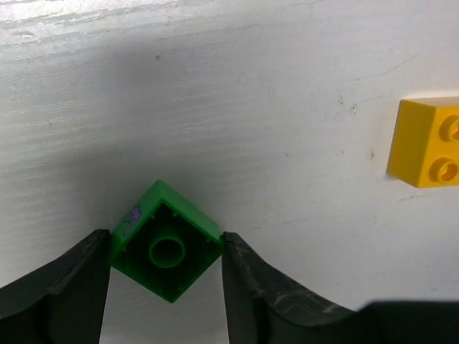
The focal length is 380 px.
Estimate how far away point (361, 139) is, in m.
0.15
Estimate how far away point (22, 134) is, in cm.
13.2
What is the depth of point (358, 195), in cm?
16.3
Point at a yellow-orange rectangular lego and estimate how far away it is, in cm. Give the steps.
Pixel: (442, 141)
Endpoints: (439, 98), (439, 186)
Size in pixels = 186 − 98 = 88 px
Real size ≈ 3.3 cm
Depth = focal length × real size ÷ size in pixels = 380 × 3.3 ÷ 88 = 14.2 cm
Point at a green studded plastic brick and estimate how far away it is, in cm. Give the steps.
Pixel: (166, 241)
Endpoints: (134, 279), (196, 207)
Size in pixels = √((196 − 134)² + (279 − 207)²) = 95 px
Real size ≈ 3.6 cm
Depth = focal length × real size ÷ size in pixels = 380 × 3.6 ÷ 95 = 14.4 cm
